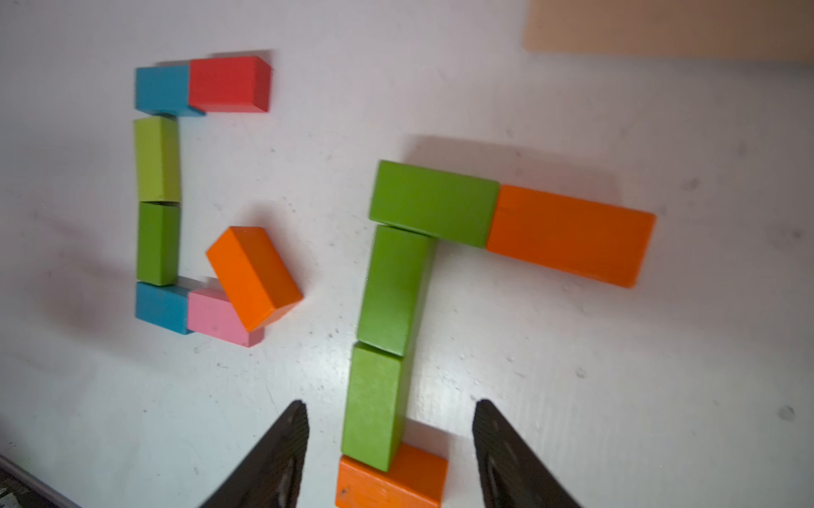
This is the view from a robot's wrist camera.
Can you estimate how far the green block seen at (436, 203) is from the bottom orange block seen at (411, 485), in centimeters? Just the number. 14.1
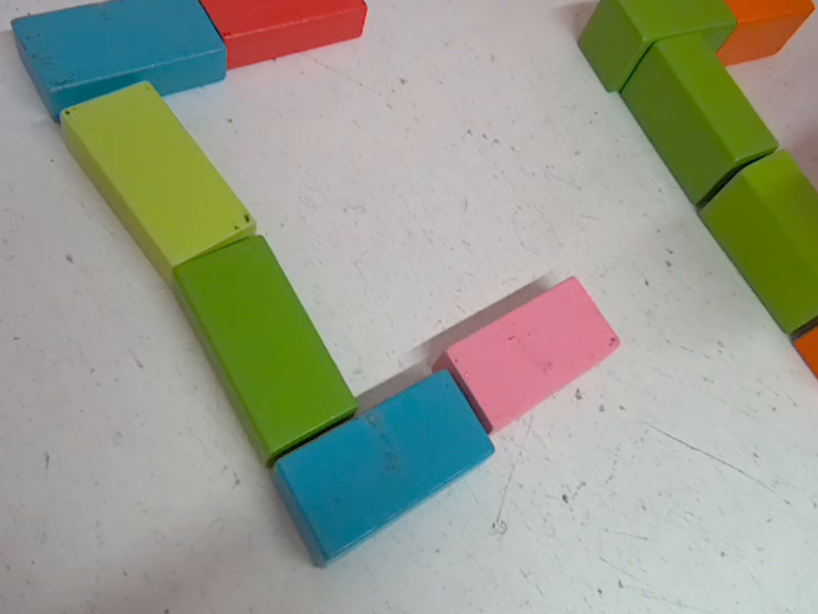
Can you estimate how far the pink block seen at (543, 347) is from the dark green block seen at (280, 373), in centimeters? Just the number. 8.6
